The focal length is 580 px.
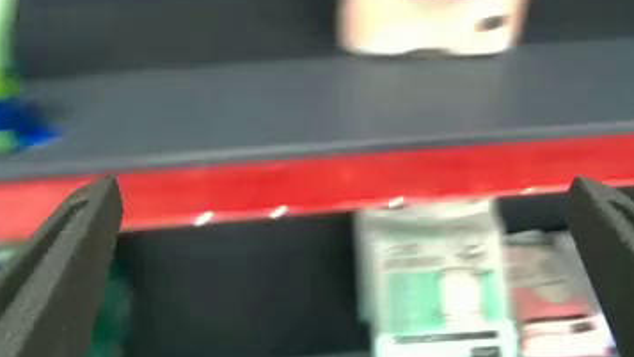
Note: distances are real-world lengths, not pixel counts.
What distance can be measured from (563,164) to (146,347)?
1.912 ft

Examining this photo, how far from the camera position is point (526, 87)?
0.494 meters

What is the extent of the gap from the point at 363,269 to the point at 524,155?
389 millimetres

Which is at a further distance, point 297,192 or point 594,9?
point 594,9

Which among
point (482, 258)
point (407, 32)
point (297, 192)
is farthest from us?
point (482, 258)

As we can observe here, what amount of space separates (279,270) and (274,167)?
46.4cm

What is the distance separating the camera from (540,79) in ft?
1.656

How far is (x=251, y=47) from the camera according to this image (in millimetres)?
559

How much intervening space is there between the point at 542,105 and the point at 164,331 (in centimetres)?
57.4

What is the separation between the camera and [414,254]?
0.759m

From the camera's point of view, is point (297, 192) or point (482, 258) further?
point (482, 258)

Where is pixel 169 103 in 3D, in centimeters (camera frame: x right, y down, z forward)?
(-12.1, -6.0, 48.1)

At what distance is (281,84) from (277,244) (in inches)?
16.99

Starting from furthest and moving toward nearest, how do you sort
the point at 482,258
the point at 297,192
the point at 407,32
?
the point at 482,258, the point at 407,32, the point at 297,192

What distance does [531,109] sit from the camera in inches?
18.29

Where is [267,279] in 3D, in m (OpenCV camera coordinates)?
(-0.074, 0.153, 0.857)

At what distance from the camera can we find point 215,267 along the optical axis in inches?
33.99

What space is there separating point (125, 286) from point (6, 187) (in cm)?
41.1

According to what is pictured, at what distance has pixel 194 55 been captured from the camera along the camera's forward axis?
0.547m

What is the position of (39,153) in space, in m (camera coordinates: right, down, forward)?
(-0.204, -0.017, 0.423)

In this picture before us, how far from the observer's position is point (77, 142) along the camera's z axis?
435 millimetres

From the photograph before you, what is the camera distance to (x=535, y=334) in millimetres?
758
